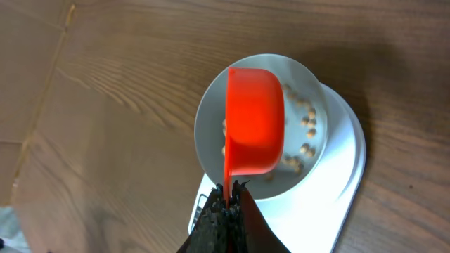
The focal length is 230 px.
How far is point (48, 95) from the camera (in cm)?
70.0
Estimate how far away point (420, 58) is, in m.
0.199
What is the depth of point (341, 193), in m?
0.188
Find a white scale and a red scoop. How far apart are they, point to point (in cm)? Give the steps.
White scale: at (305, 213), depth: about 19.8 cm
Red scoop: at (255, 102), depth: about 10.5 cm
Gap in the image plane: about 10.5 cm
Depth gap = 19.8 - 10.5 = 9.3 cm
Straight-line distance = sqrt(gap in the image plane^2 + depth gap^2) = sqrt(10.5^2 + 9.3^2) = 14.0 cm
